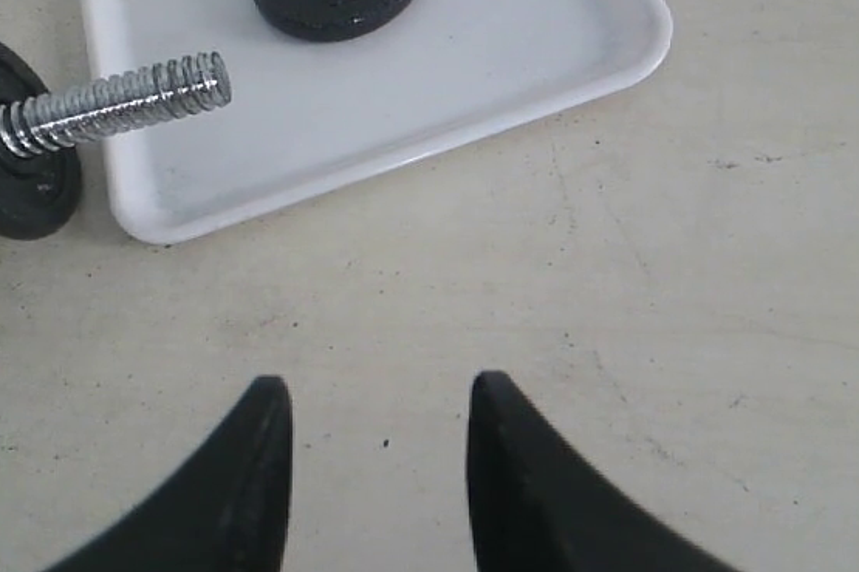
Input: What's the spacing between the jaw tips and the tray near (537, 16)?
Options: 104.8 cm | 27.9 cm | 54.0 cm
Output: 27.9 cm
